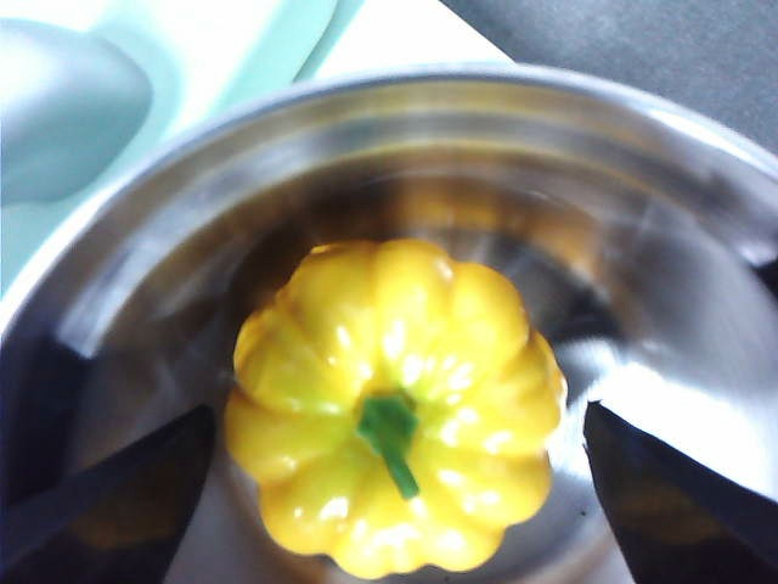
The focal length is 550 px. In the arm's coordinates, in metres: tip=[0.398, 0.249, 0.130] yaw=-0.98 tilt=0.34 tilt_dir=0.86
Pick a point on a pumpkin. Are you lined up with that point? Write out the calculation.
Pumpkin: at (394, 487)
Going straight down, the gripper lands at: (403, 421)
Gap right in the picture ≈ -0.001 m
Gap up in the picture ≈ -0.012 m
Picture right, in the arm's axes = (cos(yaw), sin(yaw)) = (cos(-0.98), sin(-0.98)) = (0.557, -0.830)
Picture up, in the arm's axes = (-sin(yaw), cos(yaw)) = (0.830, 0.557)
Move = gap right · picture right + gap up · picture up = -0.001 · (0.557, -0.830) + (-0.012) · (0.830, 0.557) = (-0.011, -0.006) m
Goal = tip + move = (0.398, 0.249) + (-0.011, -0.006) = (0.387, 0.243) m
Distance to move = √((-0.011)² + (-0.006)²) = 0.013 m
Lined up (within 0.02 m)? 0.013 < 0.02, so yes
